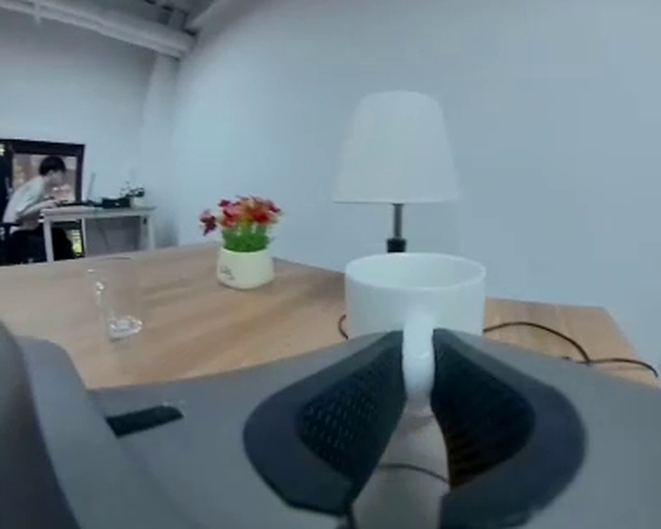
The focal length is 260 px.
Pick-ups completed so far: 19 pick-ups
Estimate, in the real 3D scene, the distance from the lamp seen at <397, 155> to the spot at <437, 91>. Use centimeters. Round it. Just the number. 42
Checking: how far is the spot at <566, 277> from my camera right now? Use centimeters. Round it. Just the number. 42
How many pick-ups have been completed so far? 19 pick-ups
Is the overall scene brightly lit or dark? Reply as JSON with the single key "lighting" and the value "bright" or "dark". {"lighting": "bright"}
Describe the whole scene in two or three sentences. A dark gripper holds a white mug by its handle above a wooden table. A clear glass, a potted plant with red flowers and a white-shaded lamp are also in view. In the background, a person sits at a desk in a room with pale walls.
whether the lamp seen at <397, 155> is farther from the viewer than the spot at <465, 204> nope
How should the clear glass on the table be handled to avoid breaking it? Grip gently, set down softly
